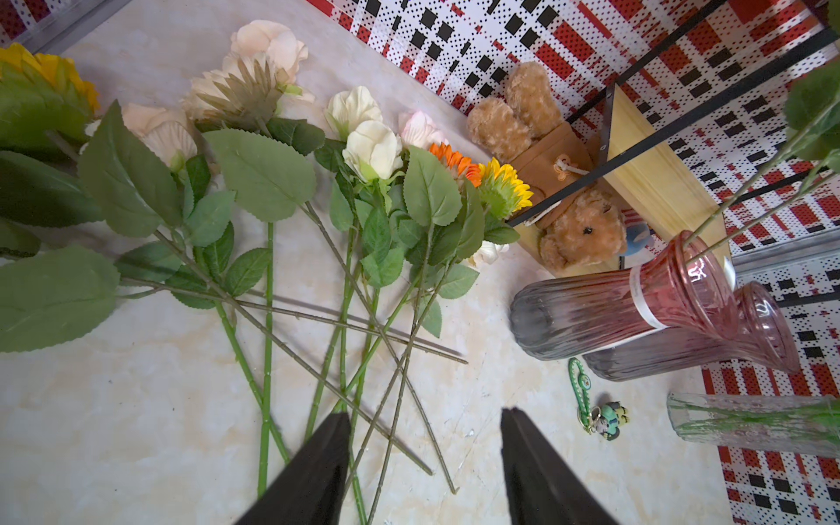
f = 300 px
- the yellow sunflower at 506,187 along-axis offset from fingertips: 13 inches
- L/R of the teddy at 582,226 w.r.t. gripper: Right
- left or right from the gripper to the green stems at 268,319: Left
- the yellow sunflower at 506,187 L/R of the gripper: Right
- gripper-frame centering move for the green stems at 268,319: Left 6 inches, then down 3 inches
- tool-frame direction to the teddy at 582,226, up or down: Down
